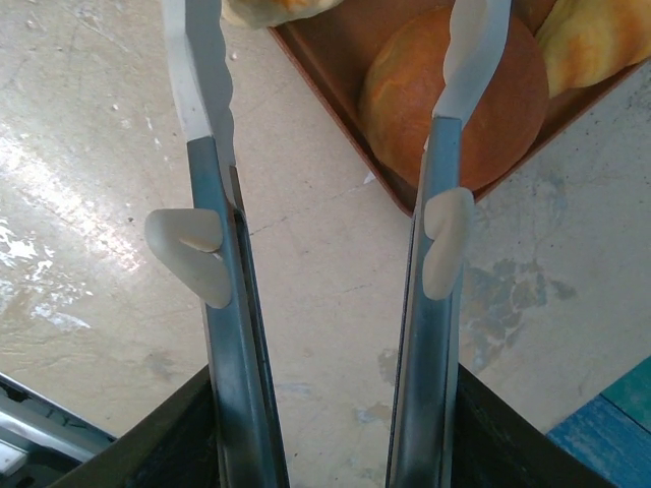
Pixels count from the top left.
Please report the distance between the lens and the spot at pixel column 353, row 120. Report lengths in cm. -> approx. 21.3 cm
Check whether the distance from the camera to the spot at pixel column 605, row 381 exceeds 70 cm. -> no
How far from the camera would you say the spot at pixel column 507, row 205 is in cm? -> approx. 26.8 cm
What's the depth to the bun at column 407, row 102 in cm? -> approx. 17.8 cm
